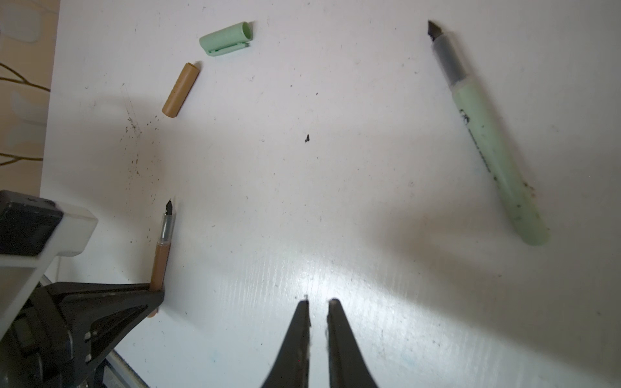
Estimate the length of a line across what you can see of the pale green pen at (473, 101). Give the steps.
Real size ~ 12.0 cm
Opposite edges: (437, 24), (540, 245)
Apparent size = sqrt((540 - 437)**2 + (245 - 24)**2) = 244 px
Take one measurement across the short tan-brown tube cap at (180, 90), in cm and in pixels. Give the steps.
Real size ~ 5.8 cm
Opposite edges: (167, 116), (194, 64)
Apparent size = sqrt((194 - 167)**2 + (116 - 64)**2) = 59 px
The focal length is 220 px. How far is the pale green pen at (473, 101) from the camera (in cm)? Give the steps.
Depth = focal length * real size / apparent size = 220 * 12.0 / 244 = 10.8 cm
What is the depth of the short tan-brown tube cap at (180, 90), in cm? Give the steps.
Depth = focal length * real size / apparent size = 220 * 5.8 / 59 = 21.6 cm
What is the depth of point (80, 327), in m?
0.165
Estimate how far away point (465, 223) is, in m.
0.119
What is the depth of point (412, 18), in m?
0.134
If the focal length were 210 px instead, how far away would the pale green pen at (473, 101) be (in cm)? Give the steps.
Depth = focal length * real size / apparent size = 210 * 12.0 / 244 = 10.3 cm
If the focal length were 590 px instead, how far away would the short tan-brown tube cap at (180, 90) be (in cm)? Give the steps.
Depth = focal length * real size / apparent size = 590 * 5.8 / 59 = 58.0 cm
